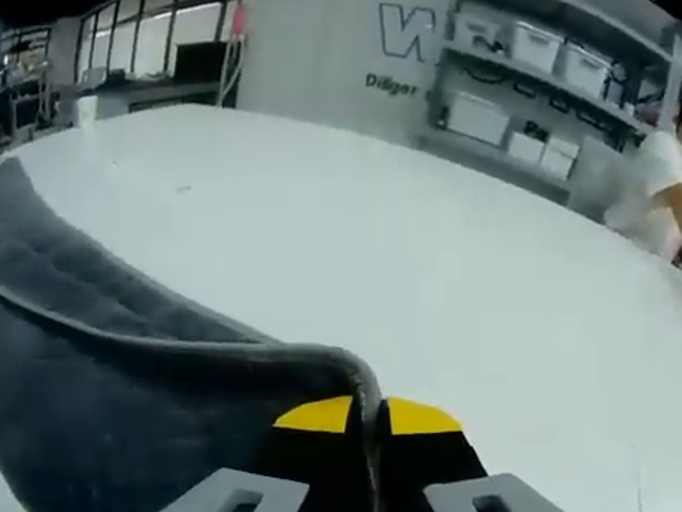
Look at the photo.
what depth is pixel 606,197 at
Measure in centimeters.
roughly 86.6 centimeters
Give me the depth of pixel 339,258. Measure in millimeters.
roughly 278 millimeters
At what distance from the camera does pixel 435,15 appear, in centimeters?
roughly 180.7 centimeters
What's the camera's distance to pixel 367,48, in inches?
roughly 83.0 inches
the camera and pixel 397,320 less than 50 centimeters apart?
yes
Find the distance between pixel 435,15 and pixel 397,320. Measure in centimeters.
roughly 253.8 centimeters
